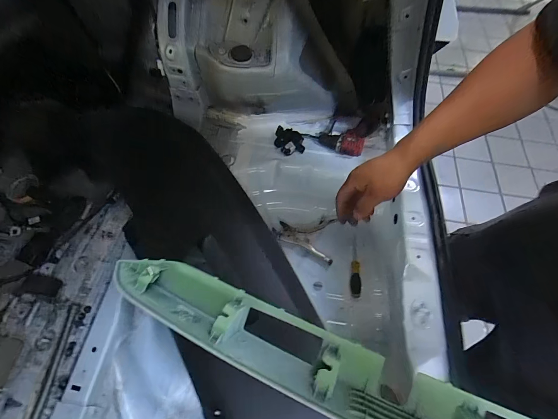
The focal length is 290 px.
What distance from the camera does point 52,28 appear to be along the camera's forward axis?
0.89m

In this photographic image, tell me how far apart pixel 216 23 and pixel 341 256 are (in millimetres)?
776

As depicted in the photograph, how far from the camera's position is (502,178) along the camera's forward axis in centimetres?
167.0

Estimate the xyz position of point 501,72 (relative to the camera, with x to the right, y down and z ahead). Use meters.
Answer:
(0.300, -0.185, 0.391)

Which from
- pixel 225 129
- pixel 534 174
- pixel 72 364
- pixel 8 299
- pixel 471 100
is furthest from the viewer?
pixel 534 174

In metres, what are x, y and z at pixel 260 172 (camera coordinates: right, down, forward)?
(-0.060, -0.122, 0.944)

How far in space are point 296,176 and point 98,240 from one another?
609 millimetres

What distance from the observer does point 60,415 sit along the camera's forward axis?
590mm

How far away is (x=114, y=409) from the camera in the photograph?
60.7 cm

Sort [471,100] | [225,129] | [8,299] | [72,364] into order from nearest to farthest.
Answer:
[471,100] < [72,364] < [8,299] < [225,129]

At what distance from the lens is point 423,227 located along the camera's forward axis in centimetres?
71.7

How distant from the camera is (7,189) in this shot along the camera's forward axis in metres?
0.85

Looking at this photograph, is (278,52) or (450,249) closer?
(450,249)

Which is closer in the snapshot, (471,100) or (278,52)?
(471,100)

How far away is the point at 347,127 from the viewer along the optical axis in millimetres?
1022

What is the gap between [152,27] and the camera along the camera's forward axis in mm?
790

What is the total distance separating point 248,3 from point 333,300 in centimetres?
87.8

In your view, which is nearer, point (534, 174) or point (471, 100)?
point (471, 100)

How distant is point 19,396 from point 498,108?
1.04m

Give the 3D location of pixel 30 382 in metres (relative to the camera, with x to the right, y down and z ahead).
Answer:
(-0.539, 0.375, 0.628)

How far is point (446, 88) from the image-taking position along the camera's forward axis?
87.60 inches

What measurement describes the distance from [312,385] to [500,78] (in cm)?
45.4

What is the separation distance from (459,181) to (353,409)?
1.68m
